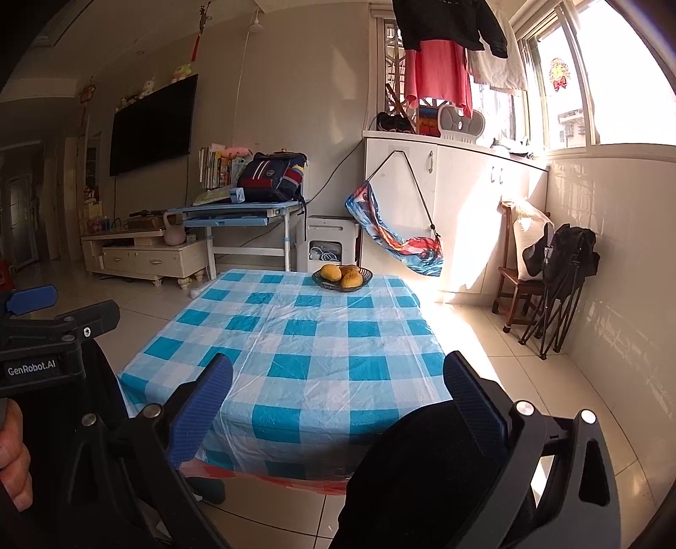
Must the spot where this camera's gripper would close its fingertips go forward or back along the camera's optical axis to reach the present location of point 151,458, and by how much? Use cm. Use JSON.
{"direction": "back", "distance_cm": 8.7}

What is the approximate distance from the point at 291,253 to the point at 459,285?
1079 millimetres

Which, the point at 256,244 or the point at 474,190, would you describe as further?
the point at 256,244

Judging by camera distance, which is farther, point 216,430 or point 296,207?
point 296,207

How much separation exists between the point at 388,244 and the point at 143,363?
4.191 feet

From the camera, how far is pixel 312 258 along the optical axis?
1564 millimetres

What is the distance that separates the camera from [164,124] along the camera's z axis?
149.0 centimetres

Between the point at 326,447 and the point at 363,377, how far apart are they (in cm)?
10.7

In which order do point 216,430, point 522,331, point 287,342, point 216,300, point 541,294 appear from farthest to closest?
point 522,331, point 541,294, point 216,300, point 287,342, point 216,430

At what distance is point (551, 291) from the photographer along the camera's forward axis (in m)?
0.892

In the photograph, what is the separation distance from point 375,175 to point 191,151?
1.447 metres

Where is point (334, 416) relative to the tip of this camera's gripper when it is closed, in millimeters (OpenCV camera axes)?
(-6, 110, 131)

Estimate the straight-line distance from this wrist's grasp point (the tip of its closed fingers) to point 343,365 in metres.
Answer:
0.236

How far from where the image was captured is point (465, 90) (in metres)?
1.036

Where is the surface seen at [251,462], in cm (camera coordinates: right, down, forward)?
(-11.5, 23.7, 27.1)

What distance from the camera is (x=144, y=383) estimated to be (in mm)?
263

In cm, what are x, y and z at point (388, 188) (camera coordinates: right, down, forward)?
(27.8, -52.6, 135.1)

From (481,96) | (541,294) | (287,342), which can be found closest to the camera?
(287,342)

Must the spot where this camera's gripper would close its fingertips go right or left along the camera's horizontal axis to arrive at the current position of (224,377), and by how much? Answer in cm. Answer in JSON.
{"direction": "left", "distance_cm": 5.0}

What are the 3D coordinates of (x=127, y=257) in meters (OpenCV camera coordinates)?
(-1.705, -0.210, 1.578)

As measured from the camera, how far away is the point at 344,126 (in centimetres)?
147.5

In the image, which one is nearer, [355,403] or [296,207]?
[355,403]

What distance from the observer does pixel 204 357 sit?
344 mm

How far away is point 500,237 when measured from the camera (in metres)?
1.347

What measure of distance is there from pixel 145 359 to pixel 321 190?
1.525m

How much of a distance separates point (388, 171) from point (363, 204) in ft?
0.782

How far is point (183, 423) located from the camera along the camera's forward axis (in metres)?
0.063
